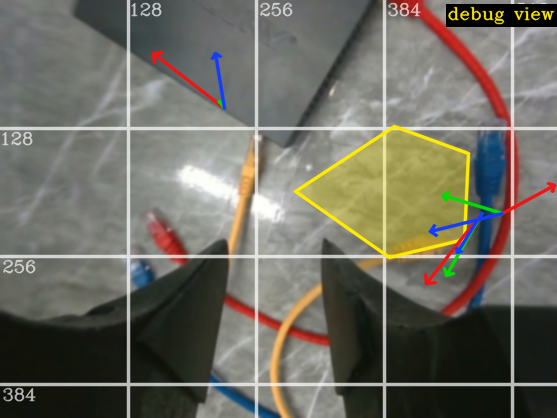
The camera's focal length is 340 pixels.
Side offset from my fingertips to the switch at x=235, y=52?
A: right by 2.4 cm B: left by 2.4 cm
B

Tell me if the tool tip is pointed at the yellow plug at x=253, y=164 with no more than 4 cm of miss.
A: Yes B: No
A

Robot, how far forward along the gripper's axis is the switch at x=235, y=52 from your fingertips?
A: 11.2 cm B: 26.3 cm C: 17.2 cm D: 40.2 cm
A

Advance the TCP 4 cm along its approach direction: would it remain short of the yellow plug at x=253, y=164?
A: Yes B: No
A

